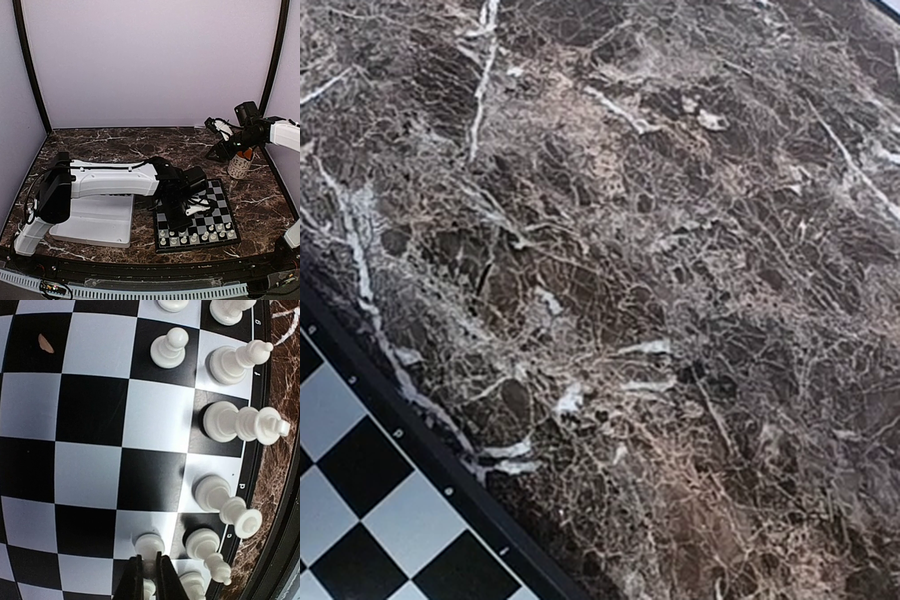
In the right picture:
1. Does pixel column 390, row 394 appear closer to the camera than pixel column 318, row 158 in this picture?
Yes
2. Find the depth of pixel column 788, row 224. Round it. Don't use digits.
Twenty-nine centimetres
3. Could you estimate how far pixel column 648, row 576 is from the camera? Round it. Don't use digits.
Twenty-three centimetres
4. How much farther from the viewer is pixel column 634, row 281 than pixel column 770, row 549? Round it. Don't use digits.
Four centimetres
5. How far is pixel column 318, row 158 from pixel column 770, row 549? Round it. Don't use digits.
Thirty centimetres
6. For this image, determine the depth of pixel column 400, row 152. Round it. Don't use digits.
Thirty centimetres
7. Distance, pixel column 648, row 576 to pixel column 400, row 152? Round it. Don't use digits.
Twenty-four centimetres
